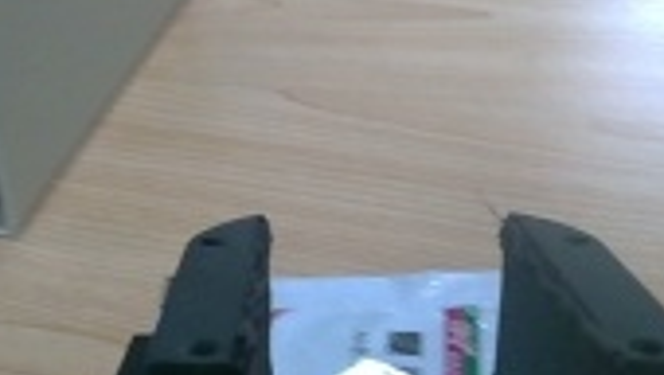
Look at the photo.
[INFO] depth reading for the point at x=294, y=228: 8.6 in
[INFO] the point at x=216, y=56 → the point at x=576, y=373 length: 8.6 in
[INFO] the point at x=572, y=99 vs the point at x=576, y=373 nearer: The point at x=576, y=373
